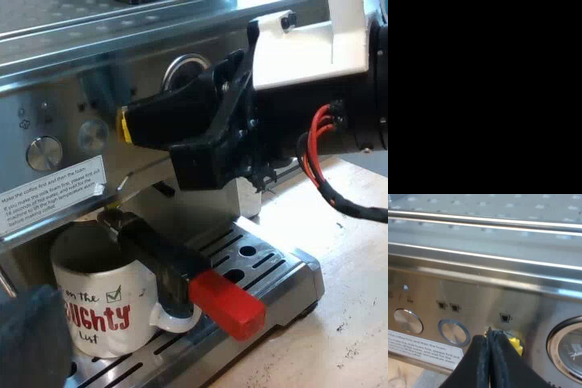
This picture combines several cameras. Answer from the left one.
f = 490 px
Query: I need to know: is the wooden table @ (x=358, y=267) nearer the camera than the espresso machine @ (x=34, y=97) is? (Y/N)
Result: N
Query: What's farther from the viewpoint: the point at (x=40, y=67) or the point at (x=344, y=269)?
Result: the point at (x=344, y=269)
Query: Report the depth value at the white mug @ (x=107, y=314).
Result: 390 millimeters
